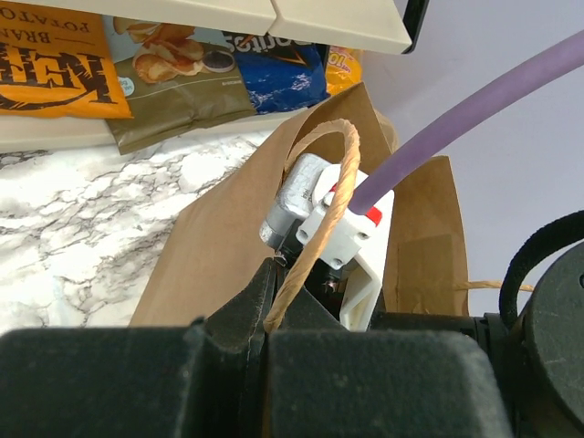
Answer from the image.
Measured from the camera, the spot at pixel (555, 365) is 81 millimetres away.
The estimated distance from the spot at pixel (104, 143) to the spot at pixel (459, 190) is 599 millimetres.
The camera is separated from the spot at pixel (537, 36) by 536 millimetres.
